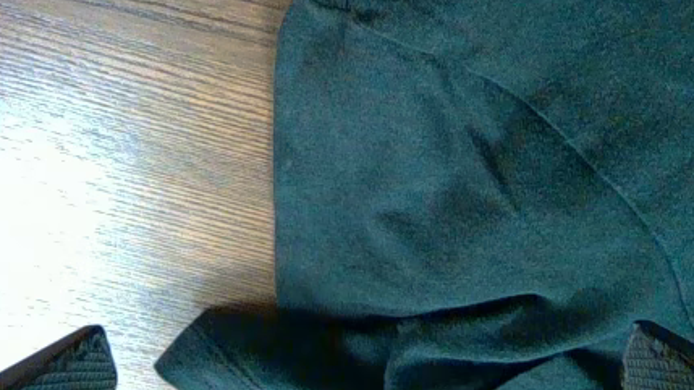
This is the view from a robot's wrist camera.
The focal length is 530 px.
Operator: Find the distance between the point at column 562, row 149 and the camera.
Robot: About 167 millimeters.
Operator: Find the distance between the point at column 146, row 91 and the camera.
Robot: About 178 millimeters.
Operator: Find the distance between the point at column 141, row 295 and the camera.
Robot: About 221 millimeters.
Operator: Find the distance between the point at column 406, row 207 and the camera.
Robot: About 185 millimeters.
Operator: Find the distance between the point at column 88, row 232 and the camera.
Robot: About 208 millimeters.
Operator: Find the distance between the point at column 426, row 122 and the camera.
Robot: About 168 millimeters.
